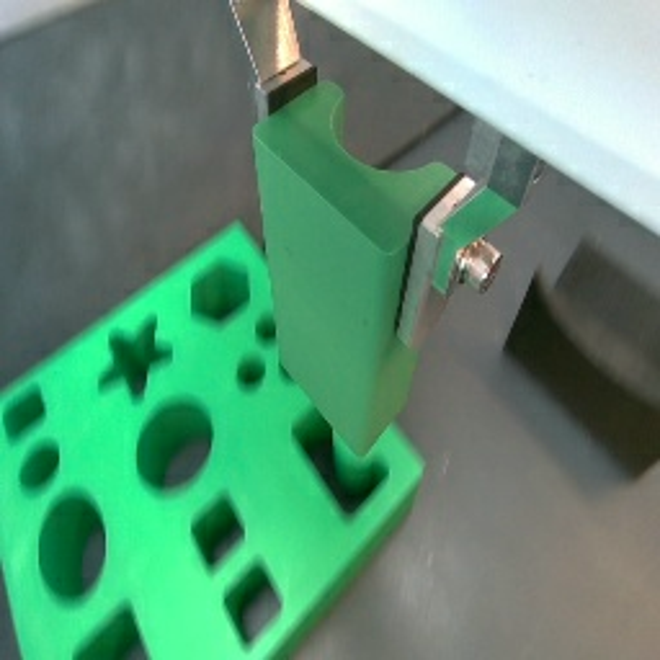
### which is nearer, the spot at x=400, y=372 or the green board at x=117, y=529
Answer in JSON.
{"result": "spot at x=400, y=372"}

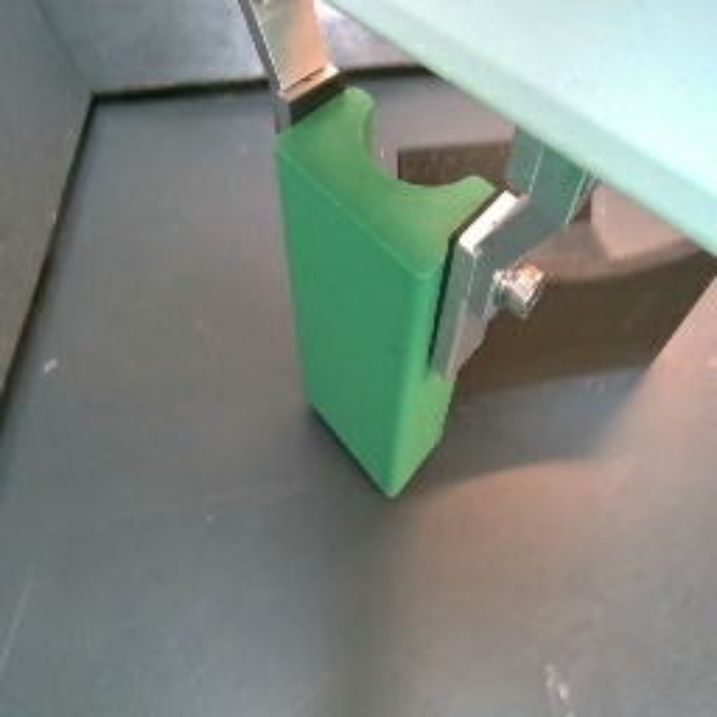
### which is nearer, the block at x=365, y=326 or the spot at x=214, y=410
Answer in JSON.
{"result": "block at x=365, y=326"}

